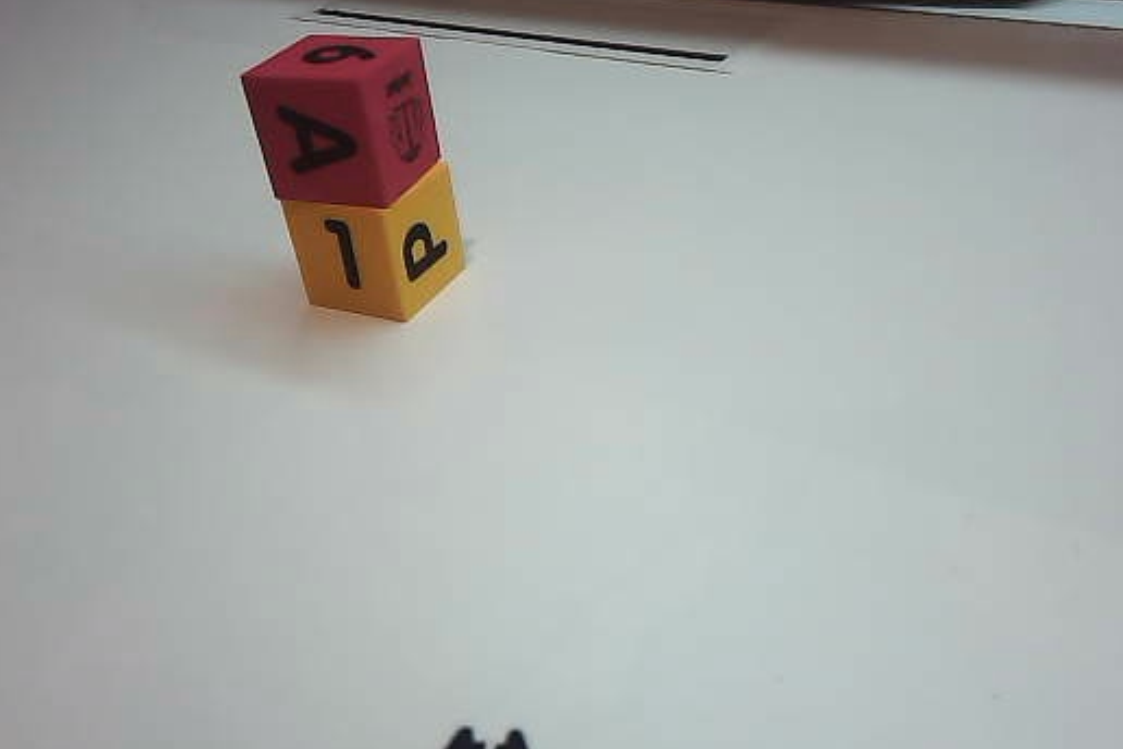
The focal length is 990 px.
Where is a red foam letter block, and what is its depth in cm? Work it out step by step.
Pixel: (340, 103)
Endpoints: (259, 137), (430, 105)
Size in pixels = √((430 − 259)² + (137 − 105)²) = 174 px
True size ≈ 6.7 cm
Distance from the camera = focal length × true size ÷ size in pixels = 990 × 6.7 ÷ 174 = 38.1 cm
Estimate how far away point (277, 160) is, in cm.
38.9
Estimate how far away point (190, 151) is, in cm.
58.9
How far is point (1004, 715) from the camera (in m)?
0.241
